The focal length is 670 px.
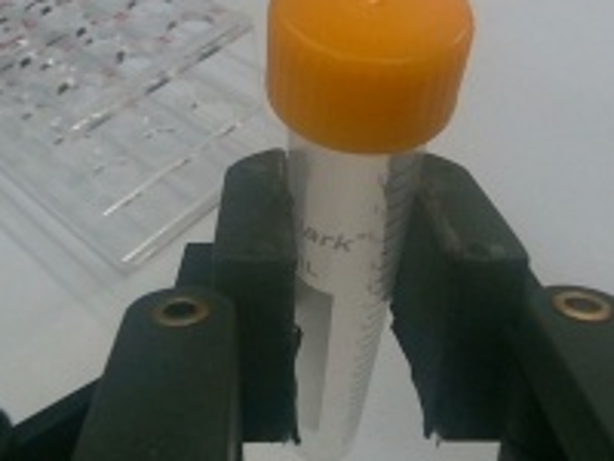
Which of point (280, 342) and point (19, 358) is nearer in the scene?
point (280, 342)

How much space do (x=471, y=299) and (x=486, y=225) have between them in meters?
0.011

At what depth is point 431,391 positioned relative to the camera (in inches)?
3.21

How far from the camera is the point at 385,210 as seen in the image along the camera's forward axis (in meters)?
0.077

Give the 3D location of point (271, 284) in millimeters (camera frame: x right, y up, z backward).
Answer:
(-4, -6, -76)

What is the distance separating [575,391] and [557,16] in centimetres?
33.1

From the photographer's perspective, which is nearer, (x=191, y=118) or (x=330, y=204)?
(x=330, y=204)

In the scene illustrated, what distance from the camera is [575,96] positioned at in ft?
1.008

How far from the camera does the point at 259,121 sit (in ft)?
1.000

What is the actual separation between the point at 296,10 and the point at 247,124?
0.246 meters

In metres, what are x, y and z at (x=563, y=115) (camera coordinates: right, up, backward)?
(0.115, 0.052, -0.299)

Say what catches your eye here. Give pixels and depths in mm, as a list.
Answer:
- orange-capped tube (351, 201): 74 mm

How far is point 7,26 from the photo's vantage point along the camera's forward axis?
244mm

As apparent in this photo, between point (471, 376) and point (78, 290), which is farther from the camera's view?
point (78, 290)

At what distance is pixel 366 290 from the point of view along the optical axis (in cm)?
8.8

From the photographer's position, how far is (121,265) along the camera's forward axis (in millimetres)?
254

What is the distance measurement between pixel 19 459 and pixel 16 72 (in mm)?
197

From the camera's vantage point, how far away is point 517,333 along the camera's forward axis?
0.250 ft
